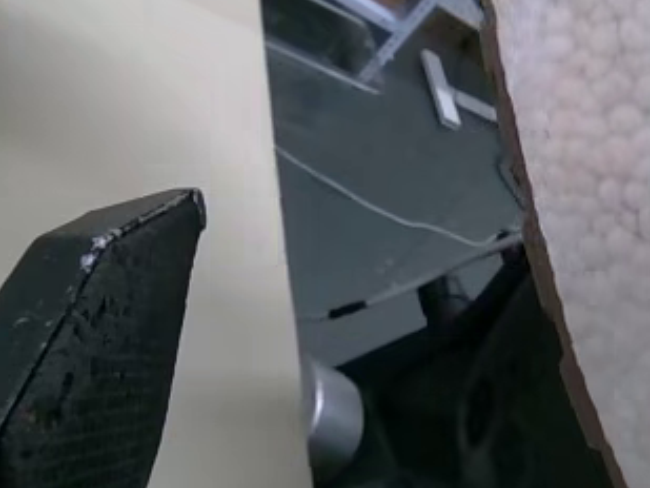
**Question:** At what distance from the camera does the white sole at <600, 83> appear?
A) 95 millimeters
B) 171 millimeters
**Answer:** A)

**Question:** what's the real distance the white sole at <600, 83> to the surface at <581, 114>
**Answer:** 4 millimeters

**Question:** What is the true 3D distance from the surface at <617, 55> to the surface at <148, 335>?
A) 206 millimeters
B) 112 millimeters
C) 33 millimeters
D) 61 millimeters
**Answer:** D)

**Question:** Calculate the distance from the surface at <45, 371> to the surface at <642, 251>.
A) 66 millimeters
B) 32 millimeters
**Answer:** A)

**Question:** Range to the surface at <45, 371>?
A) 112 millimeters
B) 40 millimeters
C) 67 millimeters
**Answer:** C)

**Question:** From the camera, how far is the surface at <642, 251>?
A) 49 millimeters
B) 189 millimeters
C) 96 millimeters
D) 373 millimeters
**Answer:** C)

